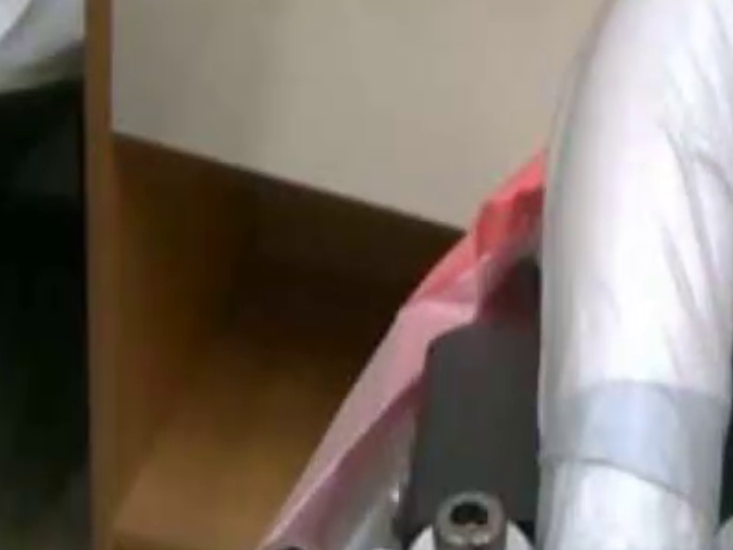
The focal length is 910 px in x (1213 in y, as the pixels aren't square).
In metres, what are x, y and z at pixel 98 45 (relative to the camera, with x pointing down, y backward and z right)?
(-0.088, -0.483, -0.134)

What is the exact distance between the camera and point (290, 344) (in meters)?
0.78

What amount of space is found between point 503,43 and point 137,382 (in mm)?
308

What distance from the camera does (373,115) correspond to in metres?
0.47

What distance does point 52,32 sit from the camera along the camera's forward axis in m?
0.52

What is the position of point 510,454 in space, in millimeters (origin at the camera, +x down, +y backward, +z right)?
(17, -114, 18)

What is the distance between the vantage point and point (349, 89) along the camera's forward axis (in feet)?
1.52

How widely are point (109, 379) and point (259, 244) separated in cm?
30.6

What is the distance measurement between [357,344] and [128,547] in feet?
0.79

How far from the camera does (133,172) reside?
1.772ft

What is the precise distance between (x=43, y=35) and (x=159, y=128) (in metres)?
0.08

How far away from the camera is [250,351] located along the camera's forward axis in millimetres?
763

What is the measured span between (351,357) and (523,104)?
36.0 centimetres

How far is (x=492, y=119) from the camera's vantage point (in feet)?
1.48

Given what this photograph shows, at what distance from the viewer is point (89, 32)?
18.98 inches

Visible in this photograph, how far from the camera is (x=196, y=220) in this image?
0.68m

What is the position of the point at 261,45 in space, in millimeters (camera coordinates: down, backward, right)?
(-87, -466, -51)
